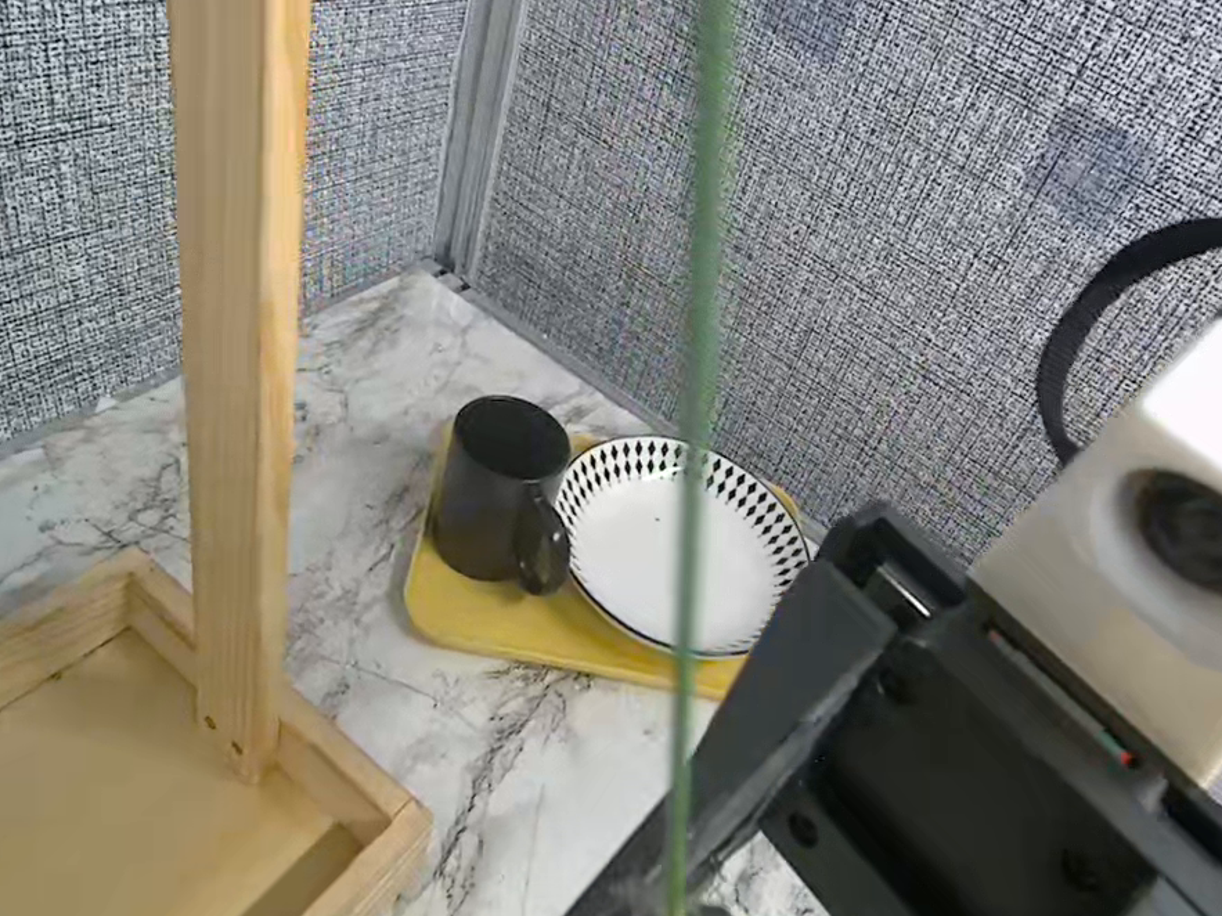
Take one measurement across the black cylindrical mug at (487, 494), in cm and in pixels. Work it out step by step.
Actual size ≈ 7.5 cm
Opposite edges: (438, 494), (551, 495)
Apparent size = sqrt((551 - 438)^2 + (495 - 494)^2) = 113 px
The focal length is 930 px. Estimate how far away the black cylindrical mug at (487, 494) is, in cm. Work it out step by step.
Distance from the camera = focal length * actual size / apparent size = 930 * 7.5 / 113 = 61.7 cm
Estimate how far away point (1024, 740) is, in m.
0.158
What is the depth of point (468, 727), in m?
0.565
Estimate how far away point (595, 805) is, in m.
0.557
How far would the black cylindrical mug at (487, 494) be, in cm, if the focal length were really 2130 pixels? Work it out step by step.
Distance from the camera = focal length * actual size / apparent size = 2130 * 7.5 / 113 = 141.4 cm
